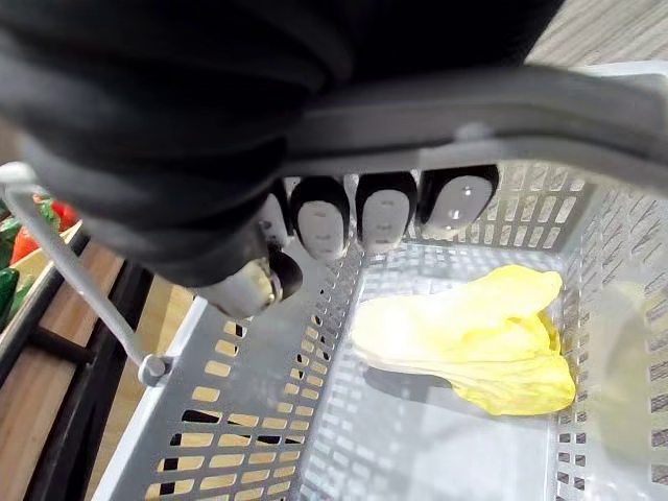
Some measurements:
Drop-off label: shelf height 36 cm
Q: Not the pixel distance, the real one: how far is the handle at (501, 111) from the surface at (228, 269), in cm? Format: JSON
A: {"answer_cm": 6.9}
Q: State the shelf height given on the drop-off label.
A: 36 cm
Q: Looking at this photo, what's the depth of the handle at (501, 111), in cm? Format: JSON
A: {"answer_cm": 6.0}
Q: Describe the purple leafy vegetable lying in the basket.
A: The leafy vegetable in the basket is not purple; it is pale yellow and white.
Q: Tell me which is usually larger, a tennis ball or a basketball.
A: A basketball
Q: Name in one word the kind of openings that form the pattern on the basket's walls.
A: Slots
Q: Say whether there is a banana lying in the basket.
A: No, there isn't.
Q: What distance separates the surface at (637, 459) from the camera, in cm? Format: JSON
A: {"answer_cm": 13.5}
